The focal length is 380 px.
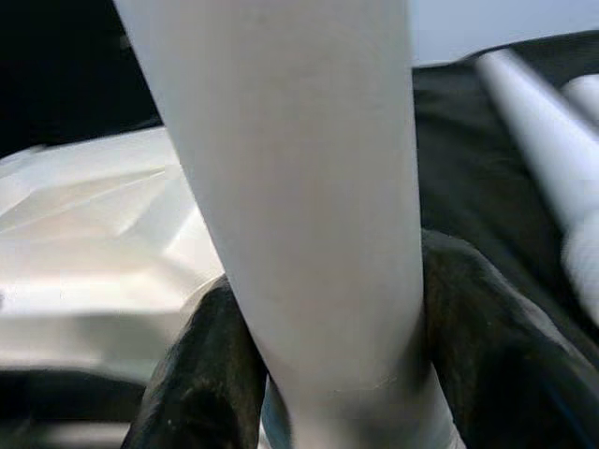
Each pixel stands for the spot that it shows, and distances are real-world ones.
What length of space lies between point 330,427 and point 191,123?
0.06 meters

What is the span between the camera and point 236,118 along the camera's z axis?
0.05 meters

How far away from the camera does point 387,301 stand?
0.197ft

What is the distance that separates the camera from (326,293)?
0.184ft

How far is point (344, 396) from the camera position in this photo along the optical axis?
0.07 metres

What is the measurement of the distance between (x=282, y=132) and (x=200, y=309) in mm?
38

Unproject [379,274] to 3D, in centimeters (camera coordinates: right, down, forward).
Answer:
(1.2, 0.8, 5.8)

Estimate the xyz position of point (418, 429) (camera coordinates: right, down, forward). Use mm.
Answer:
(23, 41, 74)

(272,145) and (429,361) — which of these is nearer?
(272,145)

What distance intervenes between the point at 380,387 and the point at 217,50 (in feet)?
0.20

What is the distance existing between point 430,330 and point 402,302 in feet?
0.04

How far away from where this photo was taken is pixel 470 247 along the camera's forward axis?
71 millimetres

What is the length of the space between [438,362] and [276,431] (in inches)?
1.49

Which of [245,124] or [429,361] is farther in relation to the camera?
[429,361]

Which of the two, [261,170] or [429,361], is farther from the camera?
[429,361]

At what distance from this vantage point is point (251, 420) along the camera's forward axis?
66 mm

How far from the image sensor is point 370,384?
0.218ft

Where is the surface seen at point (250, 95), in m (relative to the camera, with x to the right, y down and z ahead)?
(-0.007, -0.016, 0.049)

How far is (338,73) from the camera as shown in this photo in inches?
1.92

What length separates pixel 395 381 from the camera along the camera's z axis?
0.223ft
